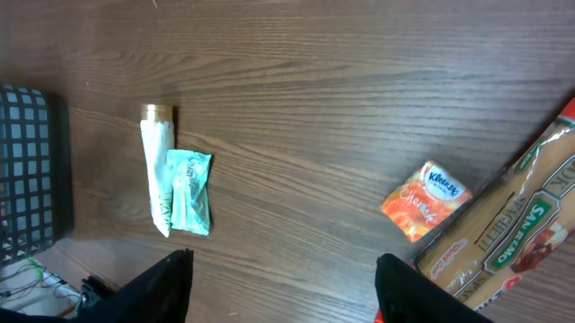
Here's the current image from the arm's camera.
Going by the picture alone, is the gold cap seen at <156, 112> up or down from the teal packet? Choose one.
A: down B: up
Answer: B
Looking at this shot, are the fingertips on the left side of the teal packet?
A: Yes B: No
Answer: B
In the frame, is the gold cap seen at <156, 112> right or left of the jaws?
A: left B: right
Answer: A
